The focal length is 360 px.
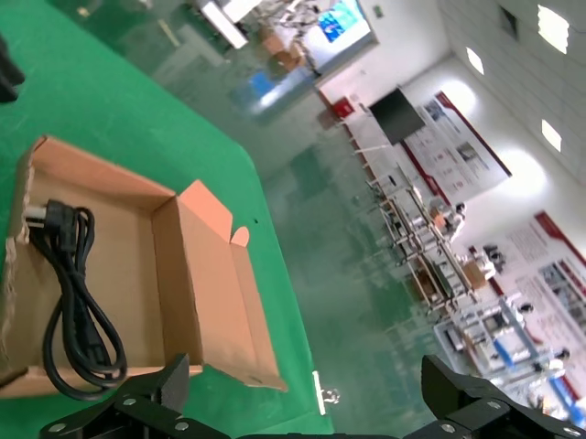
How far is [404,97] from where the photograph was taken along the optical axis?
600.3cm

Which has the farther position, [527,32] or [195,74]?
[527,32]

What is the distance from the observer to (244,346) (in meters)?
0.516

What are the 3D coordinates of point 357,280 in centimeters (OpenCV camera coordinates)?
(58.3, 55.0, 334.4)

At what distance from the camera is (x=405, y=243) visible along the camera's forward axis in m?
5.056

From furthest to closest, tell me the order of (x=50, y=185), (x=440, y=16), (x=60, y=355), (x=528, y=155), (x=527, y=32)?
1. (x=440, y=16)
2. (x=528, y=155)
3. (x=527, y=32)
4. (x=50, y=185)
5. (x=60, y=355)

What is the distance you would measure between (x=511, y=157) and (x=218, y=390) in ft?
18.323

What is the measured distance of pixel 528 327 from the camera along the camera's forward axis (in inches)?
156.24

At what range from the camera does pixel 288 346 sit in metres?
0.625

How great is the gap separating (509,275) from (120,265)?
15.817 feet

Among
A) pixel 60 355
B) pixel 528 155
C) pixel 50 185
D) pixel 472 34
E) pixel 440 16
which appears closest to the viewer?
pixel 60 355

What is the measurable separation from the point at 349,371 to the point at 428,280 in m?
2.683

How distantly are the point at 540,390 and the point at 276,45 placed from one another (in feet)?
18.515

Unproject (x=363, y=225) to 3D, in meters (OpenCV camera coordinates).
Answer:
(0.861, 0.051, 4.487)

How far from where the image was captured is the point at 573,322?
3.827m

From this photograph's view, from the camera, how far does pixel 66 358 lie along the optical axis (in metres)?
0.293

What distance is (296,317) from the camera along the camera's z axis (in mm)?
697

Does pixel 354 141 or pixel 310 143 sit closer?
pixel 310 143

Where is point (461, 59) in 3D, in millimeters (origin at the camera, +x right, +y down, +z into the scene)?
(2780, -2706, 5949)

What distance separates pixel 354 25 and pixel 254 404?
21.474ft

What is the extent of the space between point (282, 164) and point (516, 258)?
313.3cm

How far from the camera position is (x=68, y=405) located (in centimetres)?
30.7

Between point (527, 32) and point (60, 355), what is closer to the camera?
point (60, 355)
